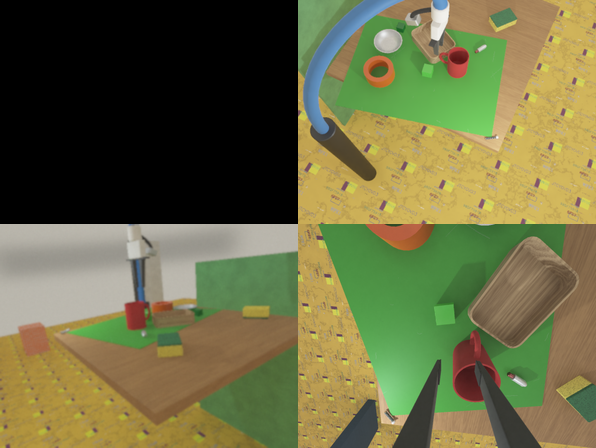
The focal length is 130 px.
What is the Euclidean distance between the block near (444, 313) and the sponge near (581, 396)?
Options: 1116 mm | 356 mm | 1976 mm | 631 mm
356 mm
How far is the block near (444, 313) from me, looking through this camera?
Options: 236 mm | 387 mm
236 mm
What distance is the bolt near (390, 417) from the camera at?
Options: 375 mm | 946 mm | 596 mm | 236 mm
375 mm
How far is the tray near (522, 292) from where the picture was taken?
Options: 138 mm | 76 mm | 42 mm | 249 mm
249 mm
